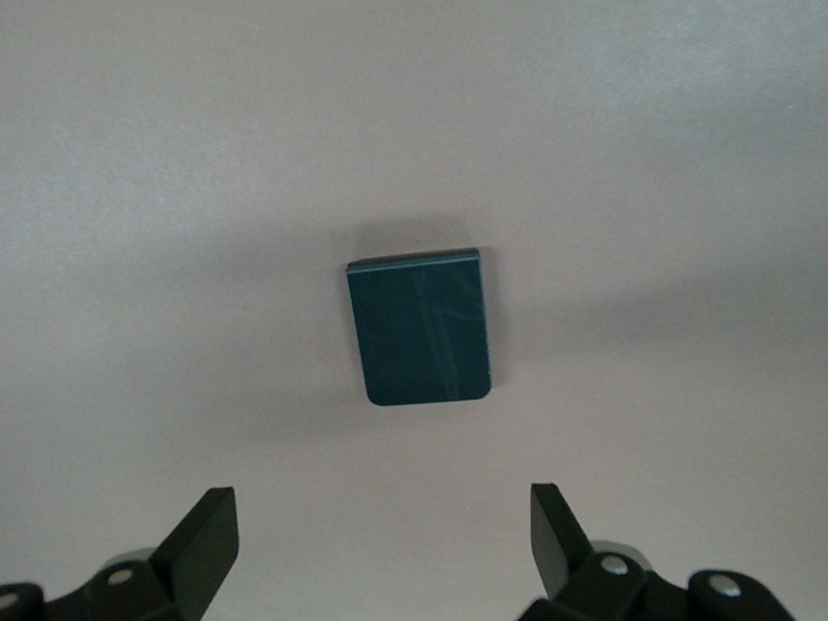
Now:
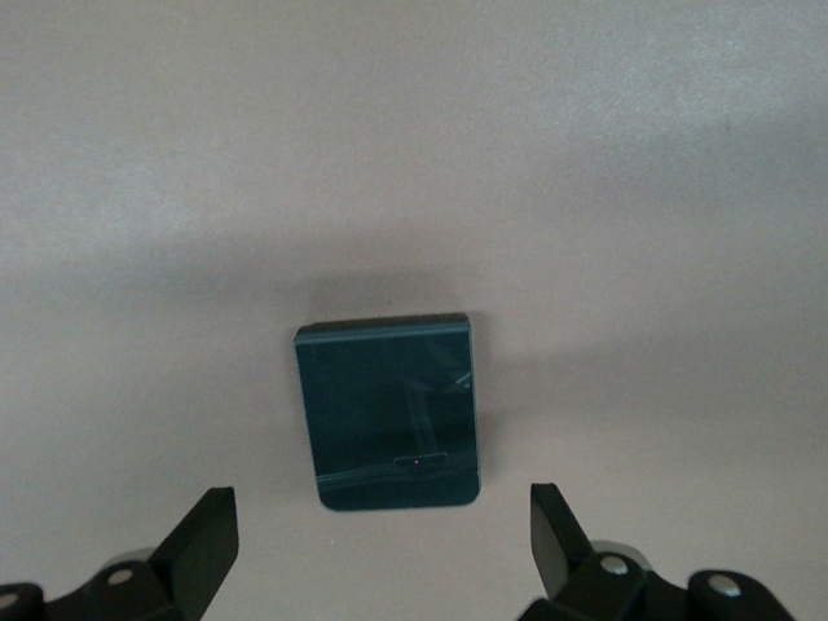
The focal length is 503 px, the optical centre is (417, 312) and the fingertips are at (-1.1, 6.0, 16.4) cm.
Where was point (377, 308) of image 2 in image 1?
[407, 246]
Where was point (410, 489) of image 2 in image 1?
[435, 387]
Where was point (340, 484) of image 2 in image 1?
[382, 384]
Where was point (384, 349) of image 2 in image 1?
[413, 277]
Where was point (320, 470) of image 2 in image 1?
[367, 372]
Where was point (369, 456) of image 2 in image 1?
[403, 361]
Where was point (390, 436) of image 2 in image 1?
[418, 346]
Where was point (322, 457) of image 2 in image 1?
[369, 362]
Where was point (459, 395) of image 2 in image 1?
[472, 313]
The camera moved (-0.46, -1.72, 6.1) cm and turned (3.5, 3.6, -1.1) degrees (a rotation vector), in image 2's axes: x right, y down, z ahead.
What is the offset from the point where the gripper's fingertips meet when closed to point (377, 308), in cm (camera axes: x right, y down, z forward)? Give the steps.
Same point in image 1: (407, 246)
Lens distortion: small
With the camera's turn undone = (407, 246) rotated by (-3.5, -3.6, 1.1) degrees = (376, 276)
Parallax in y = 276 - 308 = -32 px
Pixels from centre = 276 - 312 = -36 px
Depth = (focal length * move down - pixels from centre * move ahead) / parallax = (503 * (-1.72) - (-36) * 6.1) / (-32) = (-865.16 - (-219.6)) / (-32) = -645.56 / (-32) = 20.2 cm
Right of the camera = (x - centre x) * depth / focal length = (377 - 417) * 20.2 / 503 = -1.6 cm
Down from the camera = (y - centre y) * depth / focal length = (308 - 312) * 20.2 / 503 = -0.2 cm
Offset = (right, down, depth) - fingertips = (-1.6, -0.2, 20.2) - (-1.1, 6.0, 16.4) = (-0.5, -6.2, 3.8) cm
Would the fingertips close on that exact spot? no
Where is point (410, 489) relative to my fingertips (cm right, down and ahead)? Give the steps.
Same point in image 1: (435, 387)
Lens distortion: small
With the camera's turn undone = (435, 387) rotated by (-3.5, -3.6, 1.1) degrees = (402, 419)
Parallax in y = 419 - 489 = -70 px
Pixels from centre = 419 - 312 = 107 px
Depth = (focal length * move down - pixels from centre * move ahead) / parallax = (503 * (-1.72) - 107 * 6.1) / (-70) = (-865.16 - 652.7) / (-70) = -1517.86 / (-70) = 21.7 cm
Right of the camera = (x - centre x) * depth / focal length = (410 - 417) * 21.7 / 503 = -0.3 cm
Down from the camera = (y - centre y) * depth / focal length = (489 - 312) * 21.7 / 503 = 7.6 cm
Offset = (right, down, depth) - fingertips = (-0.3, 7.6, 21.7) - (-1.1, 6.0, 16.4) = (0.8, 1.6, 5.3) cm
Would the fingertips close on that exact spot? no
